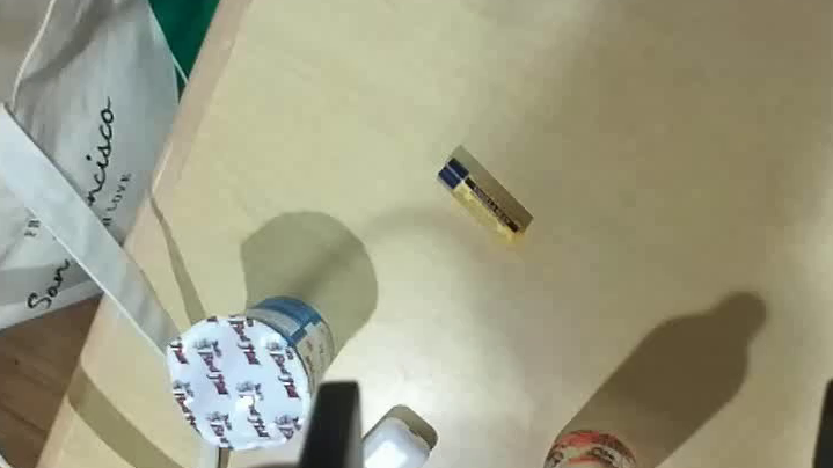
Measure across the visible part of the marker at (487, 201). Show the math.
Real span ≈ 6.8 cm
Edges: (447, 160), (521, 235)
Span in the image = sqrt((521 - 447)^2 + (235 - 160)^2) = 105 px
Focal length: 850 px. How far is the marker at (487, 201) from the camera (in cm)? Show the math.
Distance from the camera = focal length * real span / span in the image = 850 * 6.8 / 105 = 55.0 cm
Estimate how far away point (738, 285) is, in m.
0.545
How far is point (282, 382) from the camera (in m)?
0.545
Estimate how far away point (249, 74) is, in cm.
56.6
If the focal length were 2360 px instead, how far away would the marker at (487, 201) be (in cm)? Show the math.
Distance from the camera = focal length * real span / span in the image = 2360 * 6.8 / 105 = 152.8 cm
